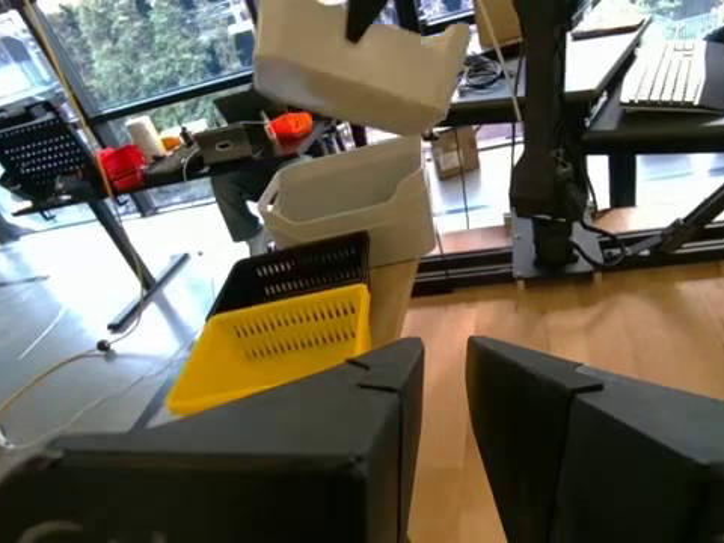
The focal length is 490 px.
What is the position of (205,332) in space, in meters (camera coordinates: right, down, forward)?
(-0.135, 0.053, 0.438)

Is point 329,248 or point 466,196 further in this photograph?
point 466,196

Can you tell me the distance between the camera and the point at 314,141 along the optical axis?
7.152 feet

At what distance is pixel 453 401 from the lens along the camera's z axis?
0.577m

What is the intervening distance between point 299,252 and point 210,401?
0.184 meters

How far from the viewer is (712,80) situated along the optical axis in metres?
0.986

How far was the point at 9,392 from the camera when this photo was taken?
265.6cm

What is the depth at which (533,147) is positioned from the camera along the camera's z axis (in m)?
0.614

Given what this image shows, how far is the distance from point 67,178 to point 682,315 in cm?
248.6

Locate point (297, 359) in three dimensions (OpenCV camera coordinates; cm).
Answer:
(-5.9, 8.2, 46.2)

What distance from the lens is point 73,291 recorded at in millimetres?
3580

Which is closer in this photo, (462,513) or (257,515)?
(257,515)

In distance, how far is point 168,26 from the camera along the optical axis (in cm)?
328.3

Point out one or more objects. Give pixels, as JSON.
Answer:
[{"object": "shelf", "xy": [344, 213]}]

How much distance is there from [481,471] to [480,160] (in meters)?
2.941

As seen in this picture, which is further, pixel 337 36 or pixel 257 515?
pixel 337 36

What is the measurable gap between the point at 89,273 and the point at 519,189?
3.838 m

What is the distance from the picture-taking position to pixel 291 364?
46.2 centimetres
